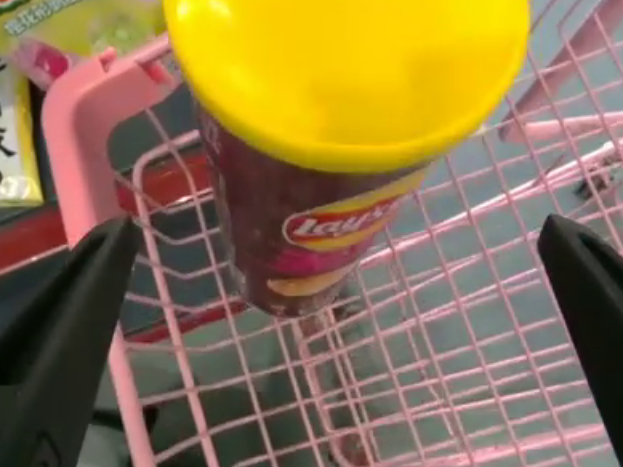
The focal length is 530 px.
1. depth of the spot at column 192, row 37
approximately 8.4 cm
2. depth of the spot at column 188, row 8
approximately 8.5 cm
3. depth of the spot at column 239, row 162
approximately 10.3 cm
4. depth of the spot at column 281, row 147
approximately 8.6 cm
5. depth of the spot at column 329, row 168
approximately 9.0 cm
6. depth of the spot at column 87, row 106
approximately 19.8 cm
